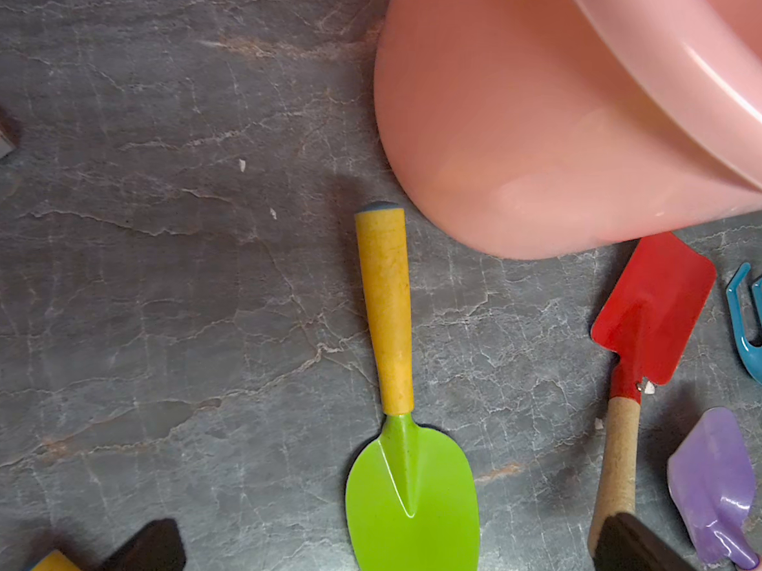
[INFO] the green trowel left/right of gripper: right
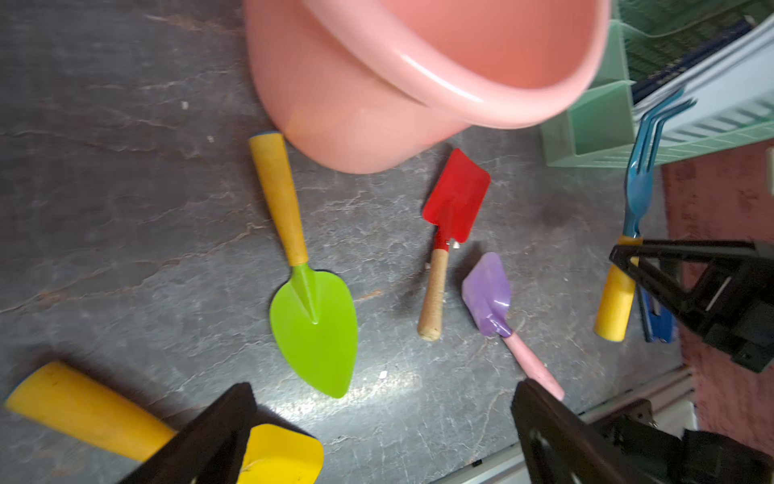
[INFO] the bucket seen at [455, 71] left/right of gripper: right
